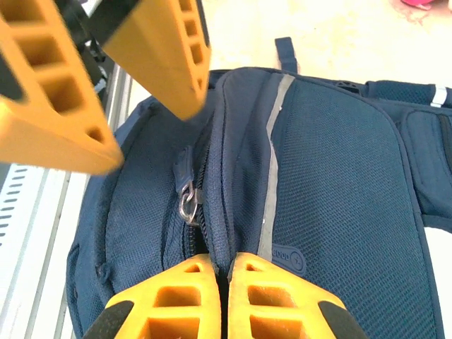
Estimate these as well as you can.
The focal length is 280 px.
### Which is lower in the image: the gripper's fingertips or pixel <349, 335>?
Pixel <349, 335>.

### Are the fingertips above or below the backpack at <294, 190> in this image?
Below.

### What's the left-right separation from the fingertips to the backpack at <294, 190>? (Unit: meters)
0.04 m right.

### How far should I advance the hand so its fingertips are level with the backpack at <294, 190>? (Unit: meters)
Approx. 0.07 m.

